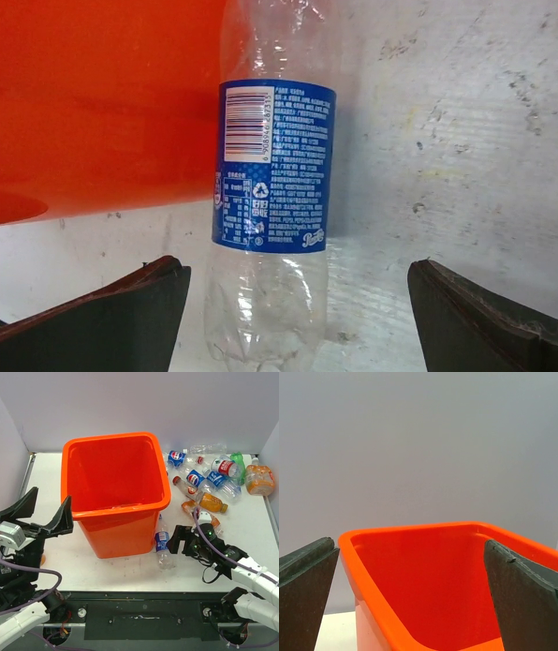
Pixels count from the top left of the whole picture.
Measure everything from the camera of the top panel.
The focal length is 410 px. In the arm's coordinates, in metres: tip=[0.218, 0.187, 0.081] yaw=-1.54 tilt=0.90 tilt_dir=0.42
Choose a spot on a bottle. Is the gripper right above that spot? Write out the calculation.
Bottle: pixel (274, 170)
Going straight down, the gripper lands at: (361, 241)
Error right in the image ≈ -0.022 m
Error up in the image ≈ 0.036 m
Image right, in the arm's axes = (cos(yaw), sin(yaw)) = (cos(-1.54), sin(-1.54)) = (0.031, -1.000)
Image up, in the arm's axes = (-sin(yaw), cos(yaw)) = (1.000, 0.031)
Move = error right × image right + error up × image up = -0.022 × (0.031, -1.000) + 0.036 × (1.000, 0.031) = (0.035, 0.023) m
New position = tip + move = (0.218, 0.187) + (0.035, 0.023) = (0.253, 0.210) m
Distance to move = √(0.035² + 0.023²) = 0.042 m
Lined up (within 0.02 m)? 0.042 ≥ 0.02, so no
